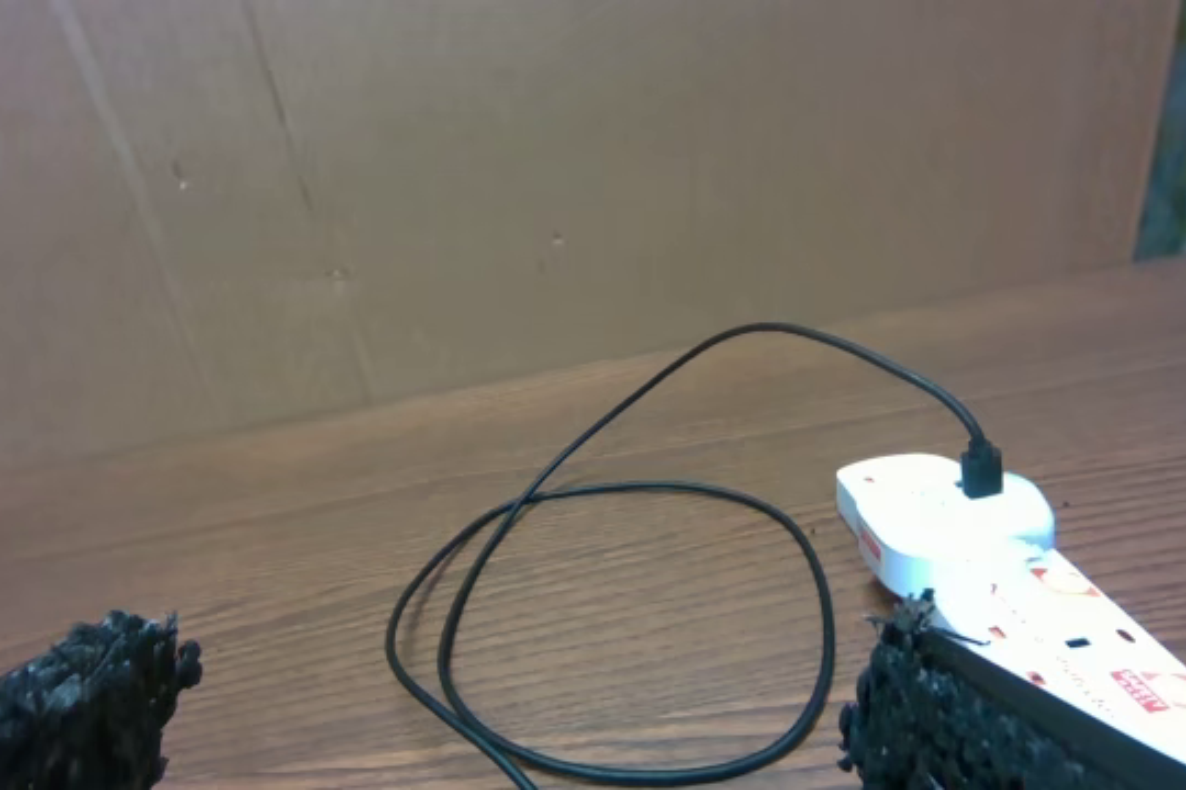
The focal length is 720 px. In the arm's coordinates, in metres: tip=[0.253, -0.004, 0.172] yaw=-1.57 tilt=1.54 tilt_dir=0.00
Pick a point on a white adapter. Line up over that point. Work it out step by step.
White adapter: at (932, 529)
Going straight down, the gripper lands: below the picture
Error right in the picture ≈ 0.141 m
Error up in the picture ≈ 0.166 m
Picture right, in the arm's axes = (cos(yaw), sin(yaw)) = (cos(-1.57), sin(-1.57)) = (0.001, -1.000)
Picture up, in the arm's axes = (-sin(yaw), cos(yaw)) = (1.000, 0.001)
Move = error right * picture right + error up * picture up = 0.141 * (0.001, -1.000) + 0.166 * (1.000, 0.001) = (0.166, -0.141) m
Goal = tip + move = (0.253, -0.004) + (0.166, -0.141) = (0.419, -0.145) m
Length of the move = sqrt(0.166^2 + (-0.141)^2) = 0.218 m
Already lined up (within 0.02 m)? 0.218 >= 0.02, so no
